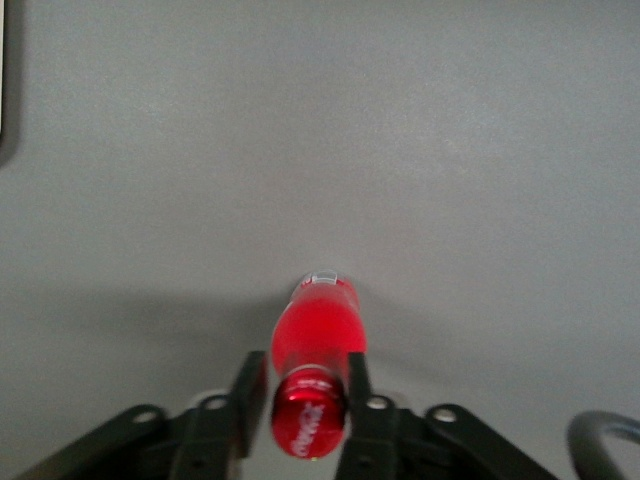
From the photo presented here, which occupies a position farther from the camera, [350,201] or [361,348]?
[350,201]

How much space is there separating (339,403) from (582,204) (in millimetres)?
287

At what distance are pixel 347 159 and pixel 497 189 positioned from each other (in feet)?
0.406

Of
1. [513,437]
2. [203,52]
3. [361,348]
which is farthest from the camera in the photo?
[513,437]

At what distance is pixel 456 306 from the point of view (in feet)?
1.041

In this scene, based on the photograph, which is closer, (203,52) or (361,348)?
(361,348)

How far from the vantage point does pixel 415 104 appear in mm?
304

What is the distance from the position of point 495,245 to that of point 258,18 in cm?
26.1

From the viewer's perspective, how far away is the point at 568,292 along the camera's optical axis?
31.7 centimetres

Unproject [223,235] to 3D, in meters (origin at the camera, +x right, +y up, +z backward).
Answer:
(-0.082, 0.004, -0.312)

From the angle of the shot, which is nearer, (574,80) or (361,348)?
(361,348)

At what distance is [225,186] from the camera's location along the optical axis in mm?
309

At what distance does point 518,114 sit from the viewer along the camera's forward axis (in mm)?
305

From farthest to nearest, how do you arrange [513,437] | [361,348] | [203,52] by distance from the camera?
[513,437], [203,52], [361,348]

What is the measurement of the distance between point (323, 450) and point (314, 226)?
0.199 meters

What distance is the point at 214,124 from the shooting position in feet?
1.000

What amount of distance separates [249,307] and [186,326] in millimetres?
55

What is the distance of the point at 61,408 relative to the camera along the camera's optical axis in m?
0.322

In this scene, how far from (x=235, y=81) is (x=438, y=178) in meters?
0.178

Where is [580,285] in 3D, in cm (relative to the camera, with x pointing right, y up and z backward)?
(21.2, -3.7, -31.6)

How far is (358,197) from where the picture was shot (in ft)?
1.017

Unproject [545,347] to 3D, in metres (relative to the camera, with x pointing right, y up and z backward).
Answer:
(0.185, -0.090, -0.320)

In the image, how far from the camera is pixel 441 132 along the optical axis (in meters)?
0.306
